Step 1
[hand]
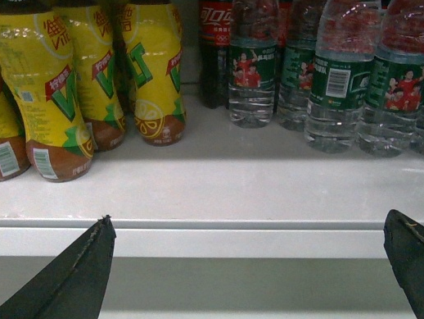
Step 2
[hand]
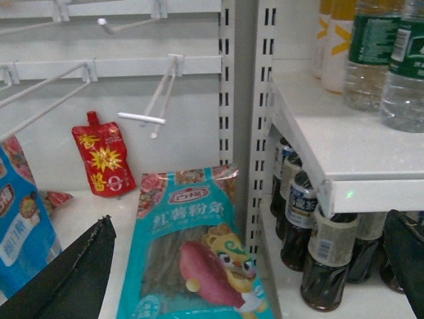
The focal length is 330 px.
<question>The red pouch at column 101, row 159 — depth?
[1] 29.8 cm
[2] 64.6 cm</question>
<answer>2</answer>
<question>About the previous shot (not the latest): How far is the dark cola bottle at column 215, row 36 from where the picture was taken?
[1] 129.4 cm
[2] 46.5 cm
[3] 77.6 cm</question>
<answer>2</answer>
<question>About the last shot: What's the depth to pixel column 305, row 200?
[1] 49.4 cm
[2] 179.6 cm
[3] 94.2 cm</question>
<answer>1</answer>
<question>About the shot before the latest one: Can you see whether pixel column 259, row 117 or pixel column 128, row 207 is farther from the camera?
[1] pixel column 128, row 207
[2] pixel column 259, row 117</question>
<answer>2</answer>
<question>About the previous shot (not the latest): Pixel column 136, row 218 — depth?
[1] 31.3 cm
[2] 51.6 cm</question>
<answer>1</answer>
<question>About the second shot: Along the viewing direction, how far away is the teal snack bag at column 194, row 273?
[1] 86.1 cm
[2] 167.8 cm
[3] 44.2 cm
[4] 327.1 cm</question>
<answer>3</answer>
